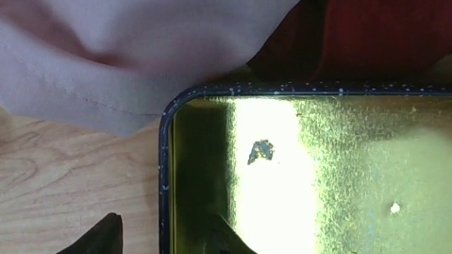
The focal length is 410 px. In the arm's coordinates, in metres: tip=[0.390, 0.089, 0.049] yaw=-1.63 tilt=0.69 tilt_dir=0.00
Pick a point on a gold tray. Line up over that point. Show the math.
Gold tray: pixel (391, 190)
Spot straight below the gripper: (169, 207)
Offset right in the picture ~ 0.093 m
Offset up in the picture ~ 0.008 m
Picture right, in the arm's axes = (cos(yaw), sin(yaw)) = (cos(-1.63), sin(-1.63)) = (-0.059, -0.998)
Picture up, in the arm's axes = (-sin(yaw), cos(yaw)) = (0.998, -0.059)
Move = offset right * picture right + offset up * picture up = 0.093 * (-0.059, -0.998) + 0.008 * (0.998, -0.059) = (0.002, -0.093) m
Target = tip + move = (0.390, 0.089) + (0.002, -0.093) = (0.392, -0.004) m
Length of the move = sqrt(0.002**2 + (-0.093)**2) = 0.093 m
Lined up to begin with (within 0.02 m)? 0.093 >= 0.02, so no
